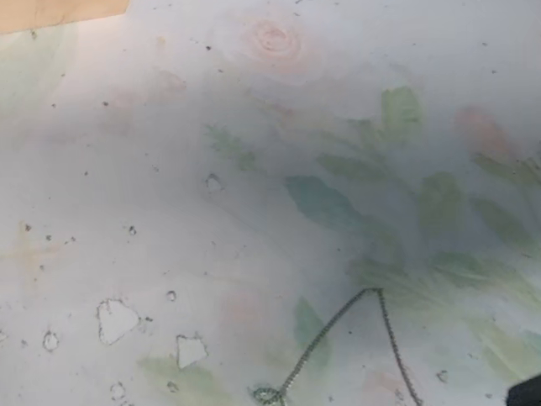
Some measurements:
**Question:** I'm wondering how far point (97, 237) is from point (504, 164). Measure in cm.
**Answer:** ~28.6 centimeters

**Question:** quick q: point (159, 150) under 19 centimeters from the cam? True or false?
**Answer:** false

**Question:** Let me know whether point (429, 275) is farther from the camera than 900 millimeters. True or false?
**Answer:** false

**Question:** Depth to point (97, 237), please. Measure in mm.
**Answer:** ~258 millimeters

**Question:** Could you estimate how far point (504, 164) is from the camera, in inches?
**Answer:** ~17.3 inches

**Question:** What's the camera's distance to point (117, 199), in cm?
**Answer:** ~27.5 centimeters

